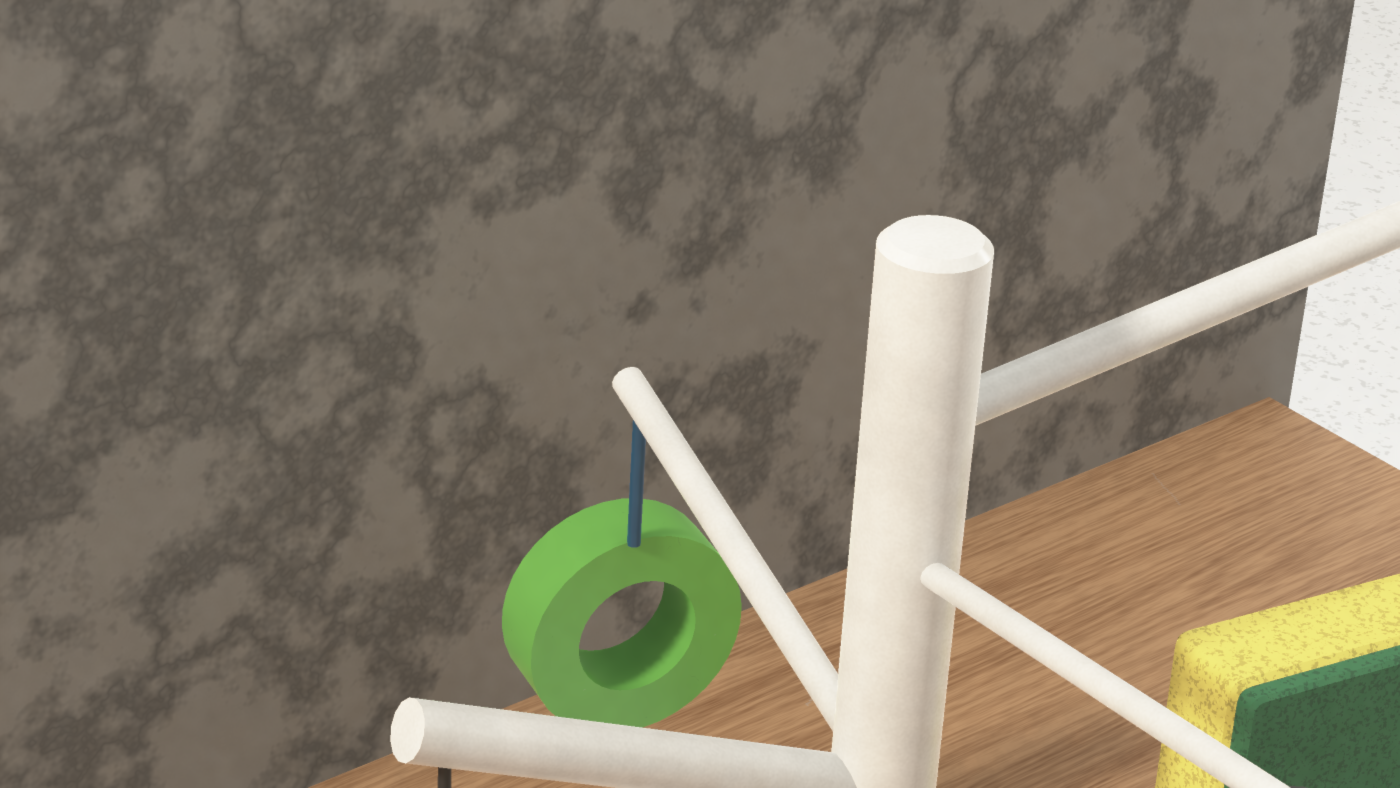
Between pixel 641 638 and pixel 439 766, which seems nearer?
pixel 439 766

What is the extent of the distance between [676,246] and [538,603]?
169mm

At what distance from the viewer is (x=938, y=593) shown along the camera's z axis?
662 mm

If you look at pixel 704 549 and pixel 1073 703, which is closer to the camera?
pixel 704 549

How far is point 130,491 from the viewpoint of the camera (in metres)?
0.853

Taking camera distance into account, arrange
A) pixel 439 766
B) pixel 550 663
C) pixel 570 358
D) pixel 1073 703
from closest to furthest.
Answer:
1. pixel 439 766
2. pixel 550 663
3. pixel 570 358
4. pixel 1073 703

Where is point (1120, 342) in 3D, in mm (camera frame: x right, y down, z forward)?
(86, -11, 672)

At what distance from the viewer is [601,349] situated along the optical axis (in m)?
0.942

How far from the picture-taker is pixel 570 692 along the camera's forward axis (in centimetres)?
82.1

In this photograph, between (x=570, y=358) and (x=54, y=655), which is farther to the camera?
(x=570, y=358)

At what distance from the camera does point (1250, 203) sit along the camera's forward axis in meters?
1.114

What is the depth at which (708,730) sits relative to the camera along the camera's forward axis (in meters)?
0.976

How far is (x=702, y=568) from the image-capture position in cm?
82.0

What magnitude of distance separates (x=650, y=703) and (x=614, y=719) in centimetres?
1.0

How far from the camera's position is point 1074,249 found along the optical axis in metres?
1.063

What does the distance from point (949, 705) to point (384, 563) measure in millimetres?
185

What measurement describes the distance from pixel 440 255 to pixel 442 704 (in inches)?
10.45

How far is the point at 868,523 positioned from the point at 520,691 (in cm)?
33.5

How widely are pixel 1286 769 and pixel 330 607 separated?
1.001ft

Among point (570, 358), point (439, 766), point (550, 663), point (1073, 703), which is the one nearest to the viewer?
point (439, 766)

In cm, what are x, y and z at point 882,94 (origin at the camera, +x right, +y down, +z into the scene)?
(5.4, -8.9, 97.3)

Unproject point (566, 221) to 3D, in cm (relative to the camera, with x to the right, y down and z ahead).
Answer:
(-3.7, -4.8, 91.2)

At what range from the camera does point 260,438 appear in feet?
2.867
